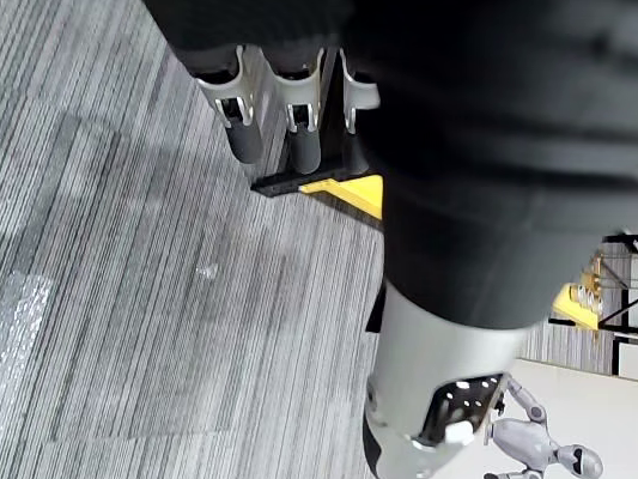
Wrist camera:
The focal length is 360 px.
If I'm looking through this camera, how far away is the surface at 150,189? 627mm
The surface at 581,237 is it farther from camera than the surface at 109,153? no
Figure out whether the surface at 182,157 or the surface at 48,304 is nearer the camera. the surface at 48,304
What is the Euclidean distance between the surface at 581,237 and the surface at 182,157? 681mm
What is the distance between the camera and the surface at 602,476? 741mm
